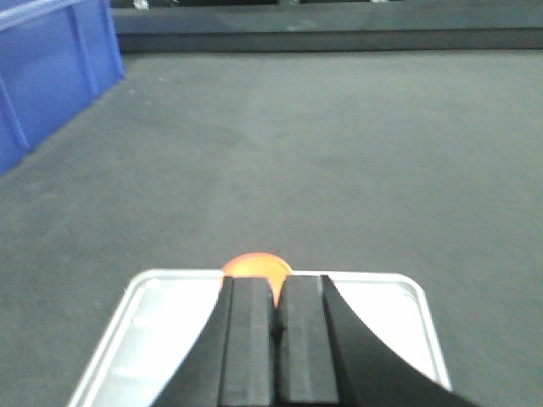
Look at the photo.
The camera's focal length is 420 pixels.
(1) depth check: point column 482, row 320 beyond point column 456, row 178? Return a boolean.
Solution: False
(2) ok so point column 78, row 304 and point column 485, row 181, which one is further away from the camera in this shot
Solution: Point column 485, row 181 is the farther one.
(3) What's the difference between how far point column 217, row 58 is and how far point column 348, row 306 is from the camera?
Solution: Around 30.9 inches deeper.
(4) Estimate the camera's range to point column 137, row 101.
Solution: Its depth is about 27.8 inches.
